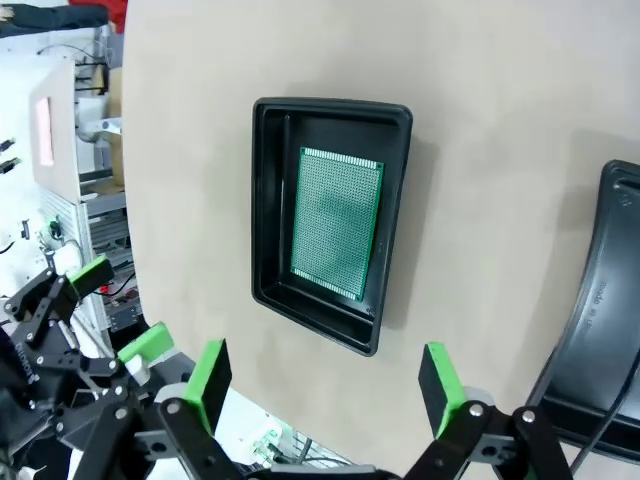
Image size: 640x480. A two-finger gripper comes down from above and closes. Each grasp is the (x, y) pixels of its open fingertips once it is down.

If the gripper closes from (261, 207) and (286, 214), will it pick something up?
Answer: Yes

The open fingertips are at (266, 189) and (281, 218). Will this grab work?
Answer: No

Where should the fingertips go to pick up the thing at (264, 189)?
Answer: [[327, 135], [331, 80]]

